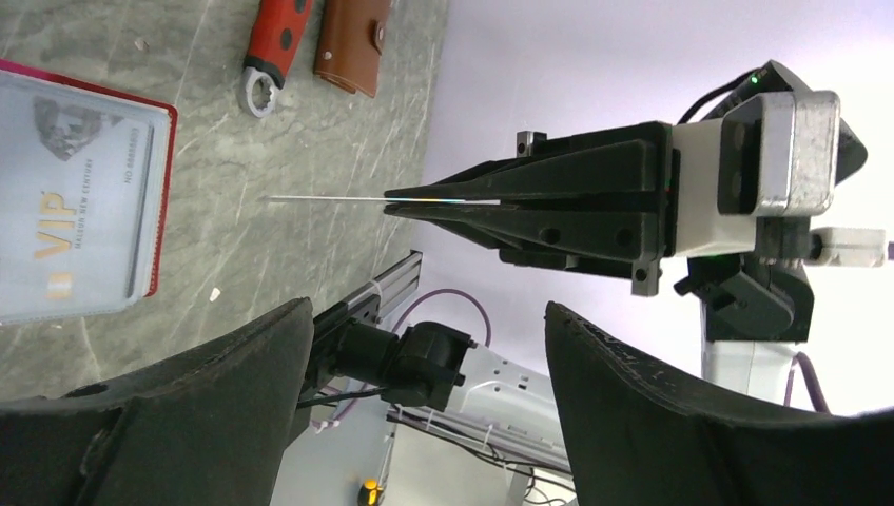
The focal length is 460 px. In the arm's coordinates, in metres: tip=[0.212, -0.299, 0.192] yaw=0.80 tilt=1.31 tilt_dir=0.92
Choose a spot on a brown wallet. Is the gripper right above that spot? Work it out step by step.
Brown wallet: at (352, 34)
Going straight down, the gripper lands at: (46, 222)
Offset right in the image ~ 0.265 m
Offset up in the image ~ -0.012 m (measured in the arm's xy plane; from this camera angle, the point appears above the landing spot)
Image right, in the arm's axes = (cos(yaw), sin(yaw)) = (cos(0.80), sin(0.80)) = (0.697, 0.717)
Image up, in the arm's axes = (-sin(yaw), cos(yaw)) = (-0.717, 0.697)
Move = offset right * image right + offset up * image up = 0.265 * (0.697, 0.717) + (-0.012) * (-0.717, 0.697) = (0.193, 0.182) m
New position = tip + move = (0.212, -0.299) + (0.193, 0.182) = (0.405, -0.117) m
Length of the move = sqrt(0.193**2 + 0.182**2) = 0.265 m
Lined up (within 0.02 m)? 0.265 >= 0.02, so no
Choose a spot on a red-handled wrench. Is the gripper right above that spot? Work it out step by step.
Red-handled wrench: at (277, 31)
Going straight down, the gripper lands at: (46, 222)
Offset right in the image ~ 0.177 m
Offset up in the image ~ 0.017 m
Image right, in the arm's axes = (cos(yaw), sin(yaw)) = (cos(0.80), sin(0.80)) = (0.697, 0.717)
Image up, in the arm's axes = (-sin(yaw), cos(yaw)) = (-0.717, 0.697)
Move = offset right * image right + offset up * image up = 0.177 * (0.697, 0.717) + 0.017 * (-0.717, 0.697) = (0.111, 0.139) m
New position = tip + move = (0.212, -0.299) + (0.111, 0.139) = (0.323, -0.160) m
Length of the move = sqrt(0.111**2 + 0.139**2) = 0.178 m
Lined up (within 0.02 m)? 0.178 >= 0.02, so no
